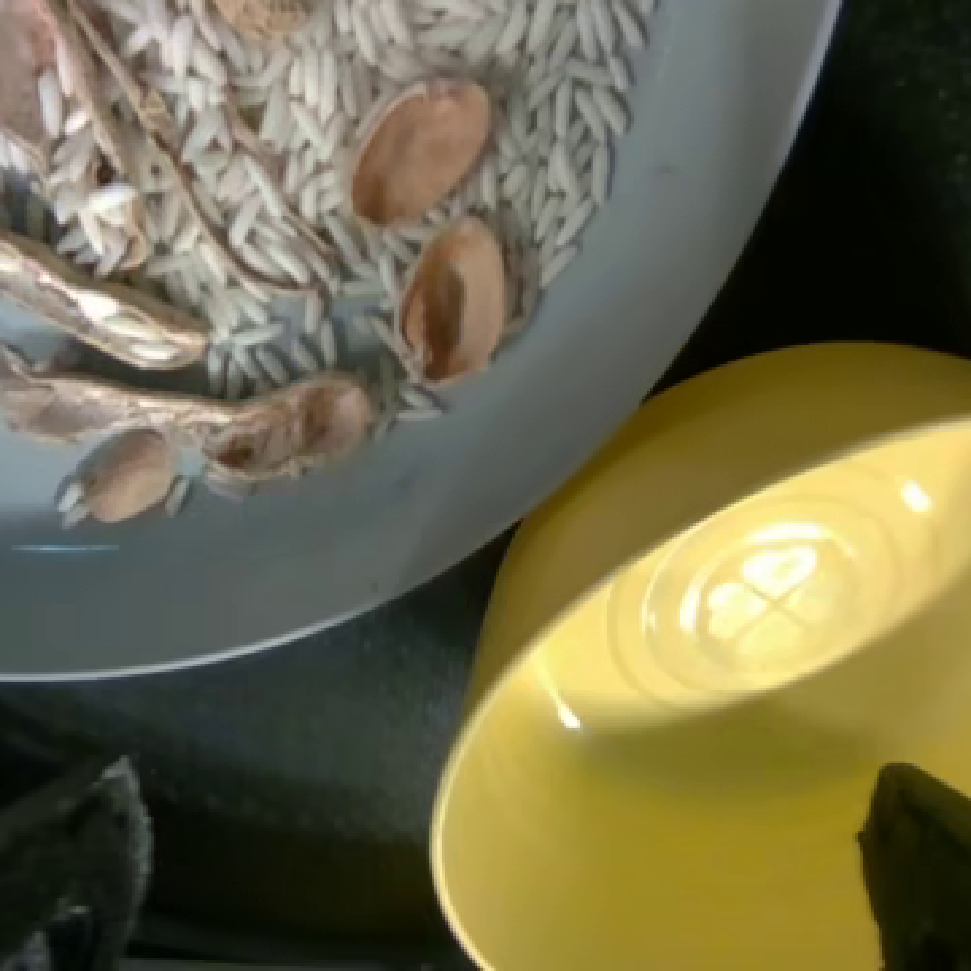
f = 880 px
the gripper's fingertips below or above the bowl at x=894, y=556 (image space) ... below
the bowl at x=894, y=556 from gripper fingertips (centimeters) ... 9
